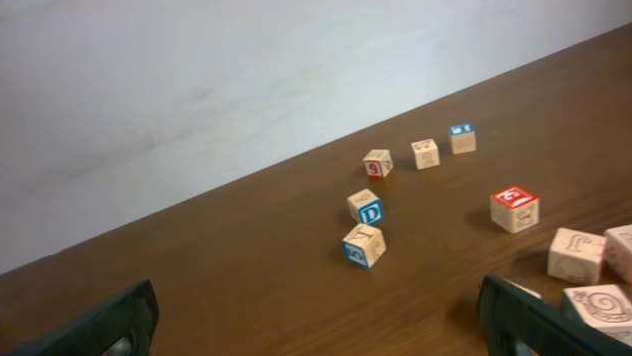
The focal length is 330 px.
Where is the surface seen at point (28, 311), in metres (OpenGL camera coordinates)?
(-0.403, -0.187, -0.459)

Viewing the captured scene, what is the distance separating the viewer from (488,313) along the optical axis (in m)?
0.09

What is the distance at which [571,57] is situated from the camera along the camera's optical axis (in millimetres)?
641

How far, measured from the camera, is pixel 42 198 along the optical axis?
0.57 meters

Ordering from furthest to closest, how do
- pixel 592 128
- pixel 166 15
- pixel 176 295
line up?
1. pixel 166 15
2. pixel 592 128
3. pixel 176 295

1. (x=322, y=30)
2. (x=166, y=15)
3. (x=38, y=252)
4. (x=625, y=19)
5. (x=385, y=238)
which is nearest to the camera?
(x=385, y=238)

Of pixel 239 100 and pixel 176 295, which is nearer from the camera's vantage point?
pixel 176 295

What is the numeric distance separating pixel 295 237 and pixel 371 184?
0.442 ft

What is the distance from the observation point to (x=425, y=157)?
454 millimetres

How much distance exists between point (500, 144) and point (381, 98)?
9.86 inches

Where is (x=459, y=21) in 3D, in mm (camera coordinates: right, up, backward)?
(271, 296, -612)

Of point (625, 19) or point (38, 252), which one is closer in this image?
point (38, 252)

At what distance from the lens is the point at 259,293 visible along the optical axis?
13.84 inches

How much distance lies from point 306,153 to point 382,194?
9.04 inches

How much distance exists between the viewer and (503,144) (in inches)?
17.80

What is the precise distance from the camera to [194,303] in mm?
371

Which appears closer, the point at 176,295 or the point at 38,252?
the point at 176,295

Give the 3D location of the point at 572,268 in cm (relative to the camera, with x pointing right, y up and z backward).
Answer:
(20.0, -7.1, -25.0)

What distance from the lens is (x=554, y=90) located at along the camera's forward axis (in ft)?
1.78

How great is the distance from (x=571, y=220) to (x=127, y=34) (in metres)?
0.62

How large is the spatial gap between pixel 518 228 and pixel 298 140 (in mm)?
413

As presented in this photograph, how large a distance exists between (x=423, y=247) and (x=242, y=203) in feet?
1.02

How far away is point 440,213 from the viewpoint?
372mm
